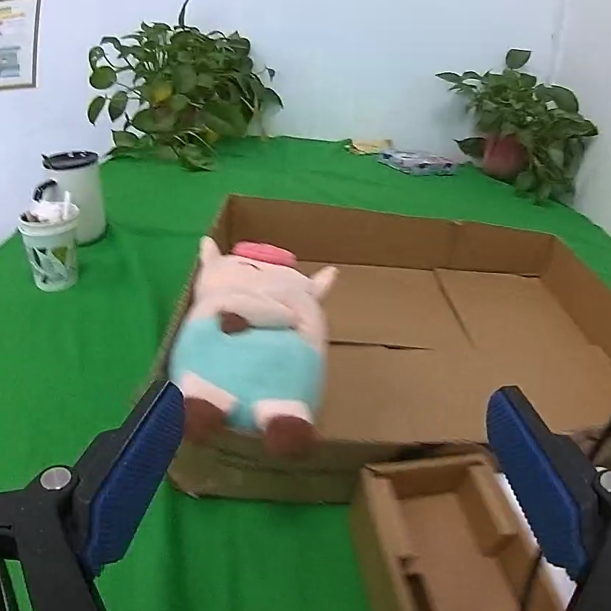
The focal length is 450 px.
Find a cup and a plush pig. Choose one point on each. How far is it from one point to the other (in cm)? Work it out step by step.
Cup: at (51, 245), depth ≈ 37.9 cm
Plush pig: at (248, 352), depth ≈ 23.6 cm
Offset in the image plane ≈ 24.7 cm
Depth offset = 37.9 - 23.6 = 14.3 cm
Distance = √(offset in the image plane² + depth offset²) = √(24.7² + 14.3²) = 28.5 cm
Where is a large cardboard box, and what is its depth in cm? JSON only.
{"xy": [441, 313], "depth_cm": 47.1}
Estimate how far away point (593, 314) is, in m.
0.460
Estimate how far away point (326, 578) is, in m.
0.203
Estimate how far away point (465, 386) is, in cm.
36.6
